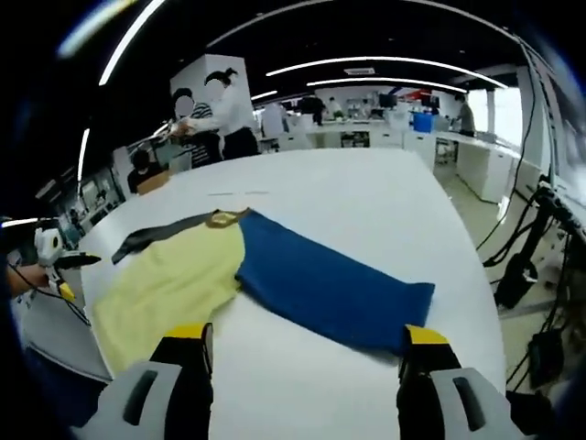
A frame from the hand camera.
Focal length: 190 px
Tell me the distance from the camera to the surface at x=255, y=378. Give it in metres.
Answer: 0.149 m.
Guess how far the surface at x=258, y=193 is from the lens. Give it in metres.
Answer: 0.548 m.
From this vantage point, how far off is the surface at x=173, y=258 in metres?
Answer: 0.331 m.
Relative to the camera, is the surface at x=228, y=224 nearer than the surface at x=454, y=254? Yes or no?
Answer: No.
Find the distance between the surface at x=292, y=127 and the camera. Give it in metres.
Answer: 2.200 m.
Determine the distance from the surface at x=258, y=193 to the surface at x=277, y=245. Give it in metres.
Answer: 0.282 m.
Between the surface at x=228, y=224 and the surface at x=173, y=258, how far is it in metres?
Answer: 0.143 m.
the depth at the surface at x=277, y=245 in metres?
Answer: 0.320 m.
